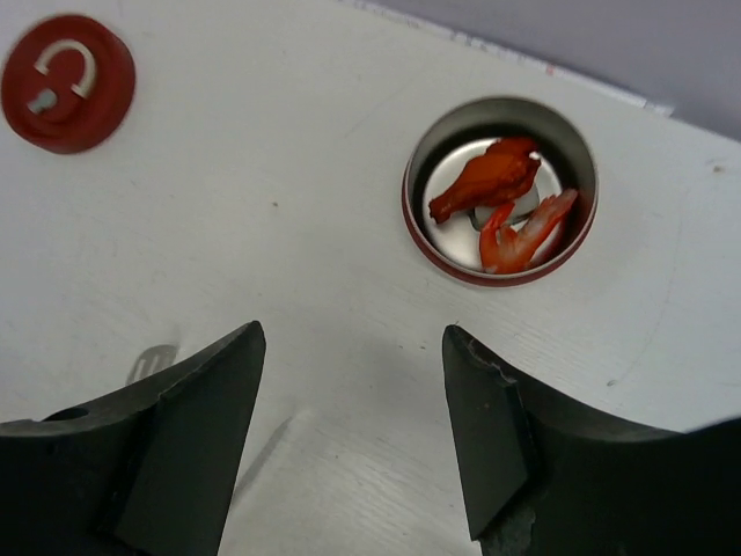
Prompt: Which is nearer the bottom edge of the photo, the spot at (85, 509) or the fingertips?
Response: the spot at (85, 509)

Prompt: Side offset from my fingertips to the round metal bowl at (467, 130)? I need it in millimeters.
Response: 68 mm to the right

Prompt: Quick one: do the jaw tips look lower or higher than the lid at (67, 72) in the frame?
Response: lower

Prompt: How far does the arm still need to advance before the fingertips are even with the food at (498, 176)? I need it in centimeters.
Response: about 13.1 cm

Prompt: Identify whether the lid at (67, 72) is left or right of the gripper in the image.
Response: left

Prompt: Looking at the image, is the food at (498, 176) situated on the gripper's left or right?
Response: right

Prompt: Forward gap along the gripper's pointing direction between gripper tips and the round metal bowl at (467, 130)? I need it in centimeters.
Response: about 18.6 cm

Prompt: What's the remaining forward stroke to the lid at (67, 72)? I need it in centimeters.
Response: about 29.5 cm

